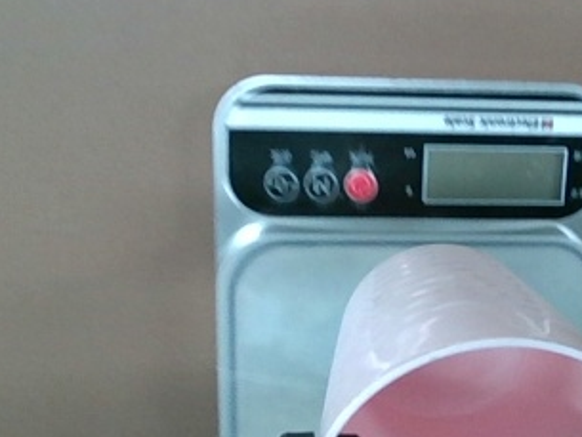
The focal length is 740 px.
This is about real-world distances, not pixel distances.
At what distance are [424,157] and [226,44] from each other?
8.6 cm

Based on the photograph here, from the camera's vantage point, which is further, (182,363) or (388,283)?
(182,363)

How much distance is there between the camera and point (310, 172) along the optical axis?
0.273 m

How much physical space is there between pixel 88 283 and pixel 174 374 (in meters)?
0.052

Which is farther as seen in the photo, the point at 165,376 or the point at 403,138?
the point at 165,376

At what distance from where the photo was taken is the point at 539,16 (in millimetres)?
276

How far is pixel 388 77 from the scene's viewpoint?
0.930 feet

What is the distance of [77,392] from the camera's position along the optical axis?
1.042ft

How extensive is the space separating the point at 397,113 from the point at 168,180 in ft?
0.306

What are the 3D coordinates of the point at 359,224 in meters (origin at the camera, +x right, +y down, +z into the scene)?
(0.026, 0.002, 0.274)

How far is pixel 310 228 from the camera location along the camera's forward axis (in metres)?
0.274

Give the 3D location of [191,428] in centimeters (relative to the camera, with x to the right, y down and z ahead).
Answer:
(-4.1, 8.9, 32.1)

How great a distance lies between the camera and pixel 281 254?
0.885 feet

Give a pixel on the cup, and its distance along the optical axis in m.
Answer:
[502,430], 0.206 m

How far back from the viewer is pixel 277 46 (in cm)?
28.1

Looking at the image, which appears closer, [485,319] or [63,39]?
[485,319]

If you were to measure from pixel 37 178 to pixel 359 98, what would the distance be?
12.9 centimetres

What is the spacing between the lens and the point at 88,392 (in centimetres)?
31.8
